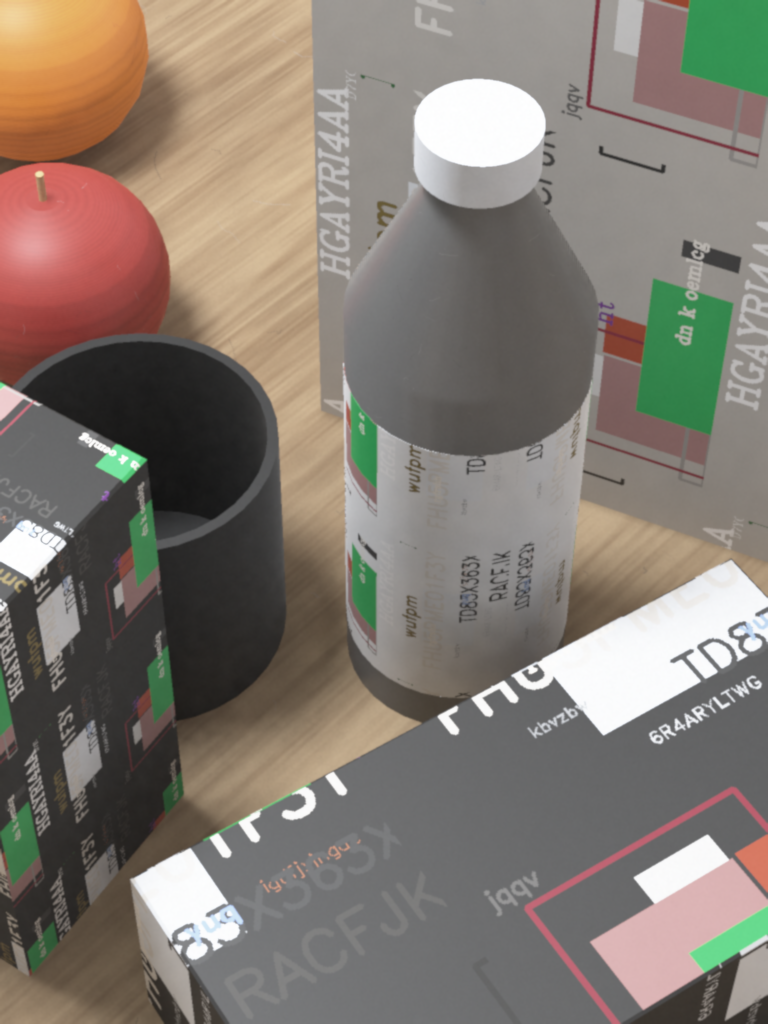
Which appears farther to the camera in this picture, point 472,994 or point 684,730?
point 684,730

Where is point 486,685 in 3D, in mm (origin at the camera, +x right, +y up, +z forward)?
(29, -49, 659)

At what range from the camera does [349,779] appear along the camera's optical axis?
1.927 feet

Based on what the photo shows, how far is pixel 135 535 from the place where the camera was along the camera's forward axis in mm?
559

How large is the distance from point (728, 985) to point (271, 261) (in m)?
0.326

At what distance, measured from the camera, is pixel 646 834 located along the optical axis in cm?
57.8

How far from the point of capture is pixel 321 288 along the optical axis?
70.6 cm

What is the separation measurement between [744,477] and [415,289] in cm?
16.8

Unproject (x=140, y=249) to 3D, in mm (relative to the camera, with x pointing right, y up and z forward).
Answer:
(-75, 81, 720)

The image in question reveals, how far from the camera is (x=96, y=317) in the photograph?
71.2 centimetres

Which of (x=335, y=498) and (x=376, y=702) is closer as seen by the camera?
(x=376, y=702)

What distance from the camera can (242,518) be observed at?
0.624 metres

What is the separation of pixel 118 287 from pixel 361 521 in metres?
0.136

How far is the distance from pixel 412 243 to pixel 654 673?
0.438 ft

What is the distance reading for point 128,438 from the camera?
692 mm

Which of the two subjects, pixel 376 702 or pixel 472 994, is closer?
pixel 472 994

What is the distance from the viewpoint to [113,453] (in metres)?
0.547

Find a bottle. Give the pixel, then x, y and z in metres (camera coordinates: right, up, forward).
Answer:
(464, 413), at (0.020, 0.024, 0.569)
